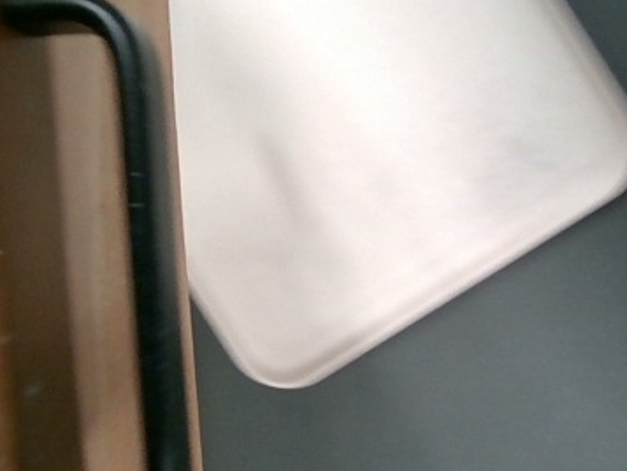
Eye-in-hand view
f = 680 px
Q: how far apart the point at (x=406, y=257) and the point at (x=610, y=236)
Give it in centimetres. Just the number.
A: 12.1
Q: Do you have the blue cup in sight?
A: No
Q: Is the point at (x=387, y=266) or is the point at (x=16, y=183) the farther one from the camera?
A: point at (x=387, y=266)
Q: Can the camera see the black handle right now?
A: Yes
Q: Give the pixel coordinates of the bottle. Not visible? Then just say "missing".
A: missing
